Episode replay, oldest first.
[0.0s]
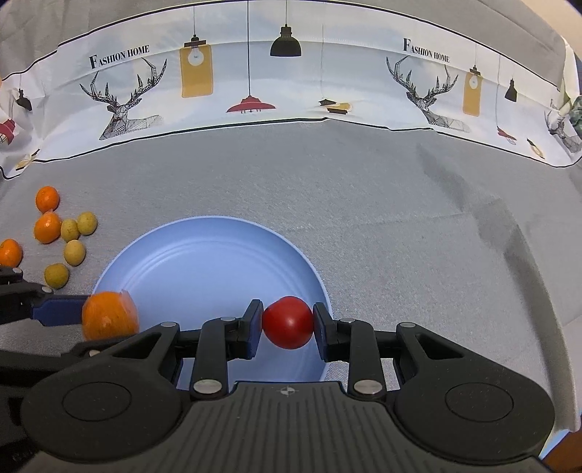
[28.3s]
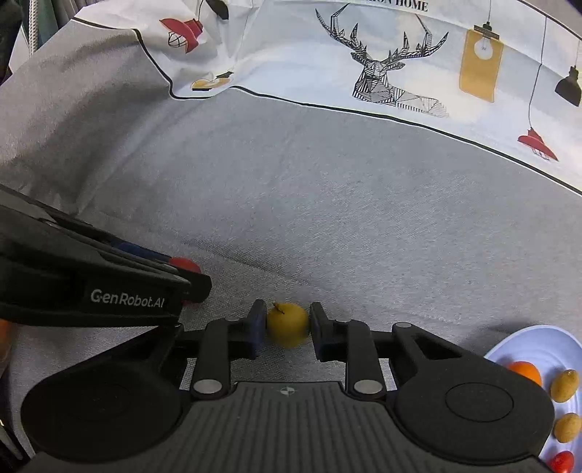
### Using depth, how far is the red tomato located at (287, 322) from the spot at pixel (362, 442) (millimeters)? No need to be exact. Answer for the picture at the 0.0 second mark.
Just about 96 millimetres.

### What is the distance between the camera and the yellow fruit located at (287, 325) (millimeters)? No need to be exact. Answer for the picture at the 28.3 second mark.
I'd estimate 129 millimetres.

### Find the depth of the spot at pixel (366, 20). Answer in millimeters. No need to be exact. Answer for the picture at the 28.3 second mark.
Maybe 283 millimetres.

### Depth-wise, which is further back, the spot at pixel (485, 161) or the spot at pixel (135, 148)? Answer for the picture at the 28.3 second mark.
That's the spot at pixel (135, 148).

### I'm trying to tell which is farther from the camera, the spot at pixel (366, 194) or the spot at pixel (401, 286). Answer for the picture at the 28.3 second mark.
The spot at pixel (366, 194).

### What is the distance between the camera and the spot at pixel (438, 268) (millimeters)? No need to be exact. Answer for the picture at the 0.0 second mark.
255 millimetres.

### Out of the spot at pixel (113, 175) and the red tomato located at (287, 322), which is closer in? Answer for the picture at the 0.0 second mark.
The red tomato located at (287, 322) is in front.

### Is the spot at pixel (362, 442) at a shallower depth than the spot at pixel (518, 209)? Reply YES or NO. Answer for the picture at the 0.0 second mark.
YES

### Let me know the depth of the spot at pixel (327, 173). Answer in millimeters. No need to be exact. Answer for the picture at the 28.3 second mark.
Depth: 232 millimetres.

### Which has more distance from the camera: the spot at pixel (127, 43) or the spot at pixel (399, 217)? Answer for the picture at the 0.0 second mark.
The spot at pixel (127, 43) is further.

